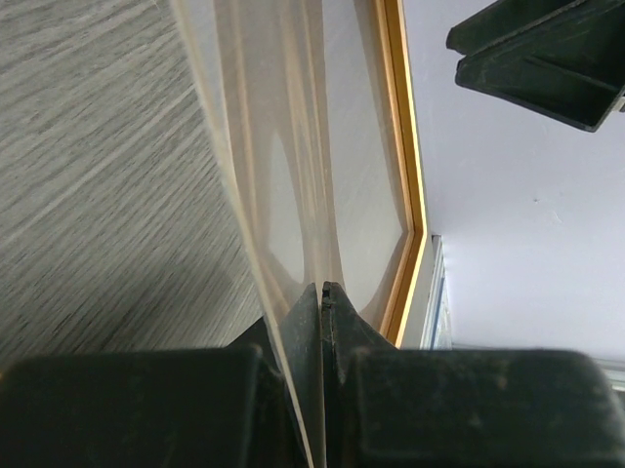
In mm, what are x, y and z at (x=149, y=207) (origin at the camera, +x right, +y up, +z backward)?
(-45, 7, -118)

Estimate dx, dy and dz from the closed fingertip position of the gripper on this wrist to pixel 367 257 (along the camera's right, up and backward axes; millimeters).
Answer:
(37, 1, -154)

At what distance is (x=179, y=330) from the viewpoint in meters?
0.130

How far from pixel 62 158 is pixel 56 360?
7.5cm

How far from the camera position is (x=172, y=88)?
4.93 inches

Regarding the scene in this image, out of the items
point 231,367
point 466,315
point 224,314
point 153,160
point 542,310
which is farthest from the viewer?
point 466,315

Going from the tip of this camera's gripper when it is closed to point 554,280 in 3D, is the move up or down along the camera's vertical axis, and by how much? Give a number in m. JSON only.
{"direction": "down", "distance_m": 0.051}

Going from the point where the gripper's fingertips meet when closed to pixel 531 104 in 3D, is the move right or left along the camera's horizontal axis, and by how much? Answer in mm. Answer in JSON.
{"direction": "right", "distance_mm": 117}

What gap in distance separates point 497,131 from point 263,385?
53.3 centimetres

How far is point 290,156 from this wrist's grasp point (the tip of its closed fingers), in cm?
7.1

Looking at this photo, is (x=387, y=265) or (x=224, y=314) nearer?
(x=224, y=314)

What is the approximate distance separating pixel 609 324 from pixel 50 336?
764 millimetres

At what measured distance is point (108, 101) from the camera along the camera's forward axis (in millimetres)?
106

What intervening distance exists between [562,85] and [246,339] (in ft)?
0.731

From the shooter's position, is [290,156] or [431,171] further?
[431,171]

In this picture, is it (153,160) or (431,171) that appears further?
(431,171)

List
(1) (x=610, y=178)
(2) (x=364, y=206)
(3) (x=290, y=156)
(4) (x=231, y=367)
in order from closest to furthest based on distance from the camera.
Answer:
(4) (x=231, y=367) < (3) (x=290, y=156) < (2) (x=364, y=206) < (1) (x=610, y=178)

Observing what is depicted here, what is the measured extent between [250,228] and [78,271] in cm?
7.1

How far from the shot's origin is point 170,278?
12.6 cm

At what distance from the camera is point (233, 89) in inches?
5.93

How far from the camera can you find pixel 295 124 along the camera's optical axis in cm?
19.7

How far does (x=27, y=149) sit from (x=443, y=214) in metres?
0.580

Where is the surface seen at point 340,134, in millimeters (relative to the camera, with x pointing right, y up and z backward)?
(17, 59, -248)

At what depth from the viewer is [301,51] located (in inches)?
7.94

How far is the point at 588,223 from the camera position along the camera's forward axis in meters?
0.539

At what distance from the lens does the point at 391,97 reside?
33.6 cm

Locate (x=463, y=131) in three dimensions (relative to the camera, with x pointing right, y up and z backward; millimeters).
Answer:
(188, 128, -515)
